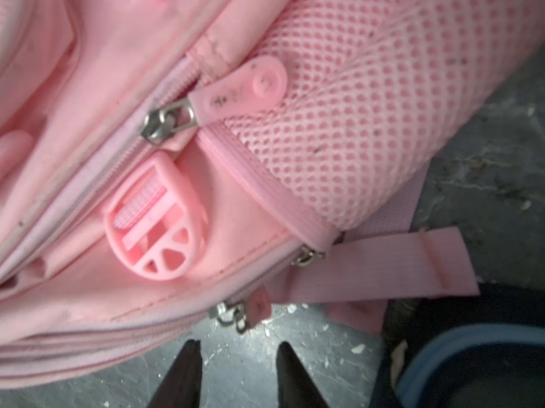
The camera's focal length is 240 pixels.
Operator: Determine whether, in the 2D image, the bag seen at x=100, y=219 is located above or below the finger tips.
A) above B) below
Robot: A
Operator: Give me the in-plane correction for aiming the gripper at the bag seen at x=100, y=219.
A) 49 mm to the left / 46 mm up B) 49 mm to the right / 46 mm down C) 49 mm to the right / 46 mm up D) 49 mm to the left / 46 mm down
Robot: A
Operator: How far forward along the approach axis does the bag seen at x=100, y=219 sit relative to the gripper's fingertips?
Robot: 17 mm
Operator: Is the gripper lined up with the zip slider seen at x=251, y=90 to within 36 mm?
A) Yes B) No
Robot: B
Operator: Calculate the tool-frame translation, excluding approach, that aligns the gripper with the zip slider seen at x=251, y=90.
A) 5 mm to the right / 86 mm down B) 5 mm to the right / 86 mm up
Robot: B
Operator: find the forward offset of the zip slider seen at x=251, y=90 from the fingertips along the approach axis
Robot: 18 mm
